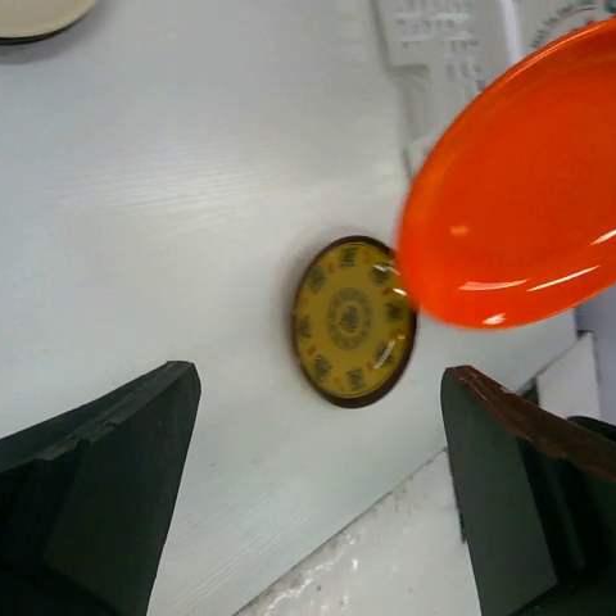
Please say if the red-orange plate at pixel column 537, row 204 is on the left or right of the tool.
right

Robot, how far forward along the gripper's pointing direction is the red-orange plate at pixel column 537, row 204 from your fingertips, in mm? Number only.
91

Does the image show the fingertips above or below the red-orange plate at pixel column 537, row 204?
below

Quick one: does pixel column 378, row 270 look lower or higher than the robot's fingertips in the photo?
higher

